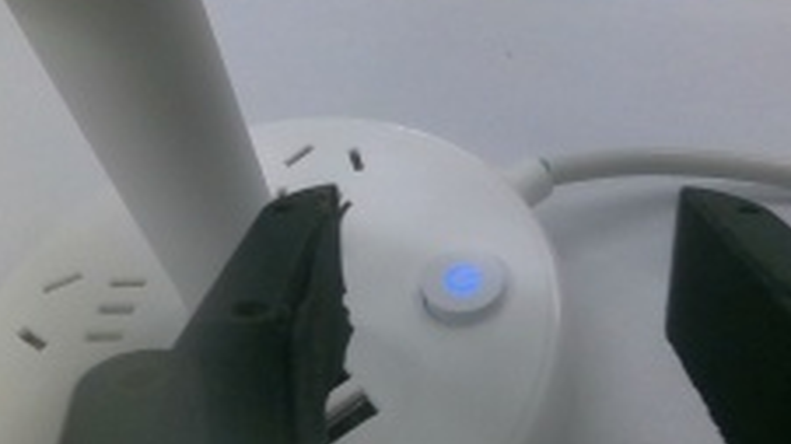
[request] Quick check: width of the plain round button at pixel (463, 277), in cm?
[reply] 1.5 cm.
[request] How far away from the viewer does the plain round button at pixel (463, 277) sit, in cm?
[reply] 13.8 cm.
